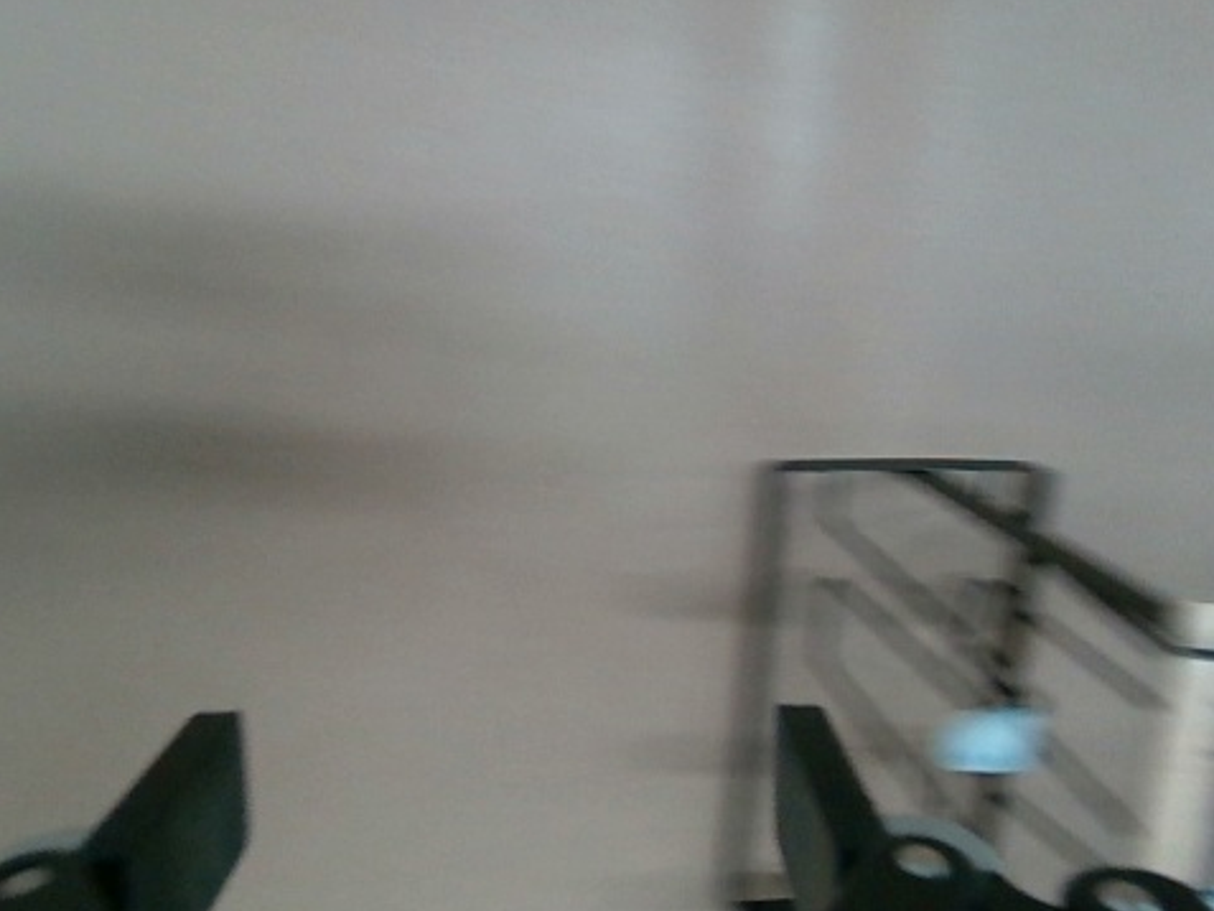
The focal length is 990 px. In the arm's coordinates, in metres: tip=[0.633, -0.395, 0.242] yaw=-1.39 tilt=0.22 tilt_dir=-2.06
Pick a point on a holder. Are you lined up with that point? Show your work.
Holder: pixel (912, 670)
Spot straight below the gripper: (445, 384)
Offset right in the image ≈ 0.213 m
Offset up in the image ≈ -0.153 m
Image right, in the arm's axes = (cos(yaw), sin(yaw)) = (cos(-1.39), sin(-1.39)) = (0.180, -0.984)
Image up, in the arm's axes = (-sin(yaw), cos(yaw)) = (0.984, 0.180)
Move = offset right × image right + offset up × image up = 0.213 × (0.180, -0.984) + (-0.153) × (0.984, 0.180) = (-0.112, -0.237) m
Goal = tip + move = (0.633, -0.395) + (-0.112, -0.237) = (0.521, -0.632) m
Distance to move = √((-0.112)² + (-0.237)²) = 0.262 m
Lined up (within 0.02 m)? 0.262 ≥ 0.02, so no
